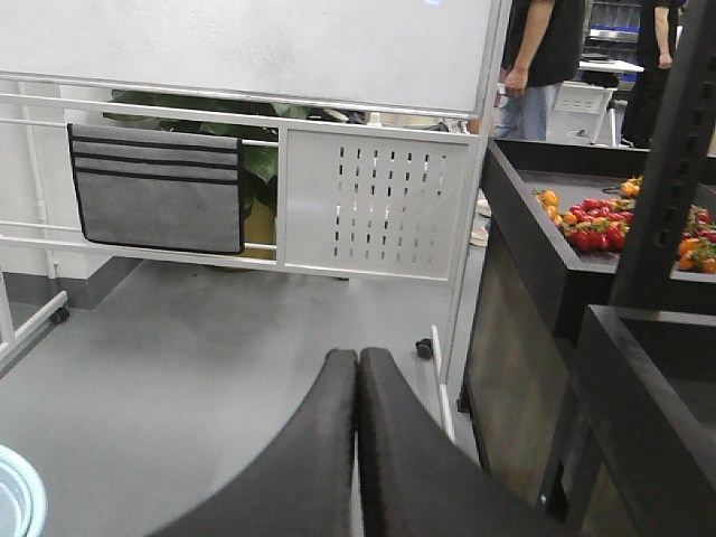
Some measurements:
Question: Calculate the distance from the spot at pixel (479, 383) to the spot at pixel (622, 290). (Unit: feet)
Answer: Going straight from the spot at pixel (479, 383) to the spot at pixel (622, 290) covers 2 feet.

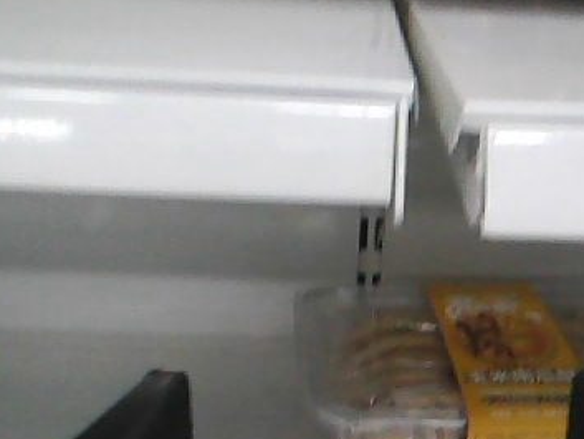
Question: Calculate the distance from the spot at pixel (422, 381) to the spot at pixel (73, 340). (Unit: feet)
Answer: Going straight from the spot at pixel (422, 381) to the spot at pixel (73, 340) covers 1 foot.

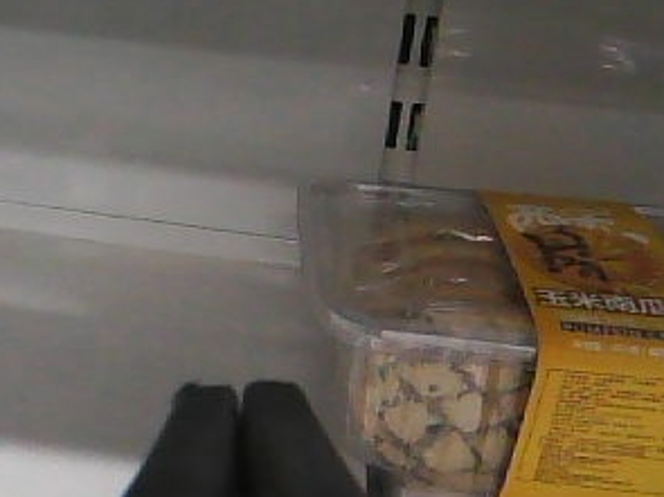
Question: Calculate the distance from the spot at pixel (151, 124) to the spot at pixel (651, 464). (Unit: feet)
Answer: Going straight from the spot at pixel (151, 124) to the spot at pixel (651, 464) covers 1 foot.

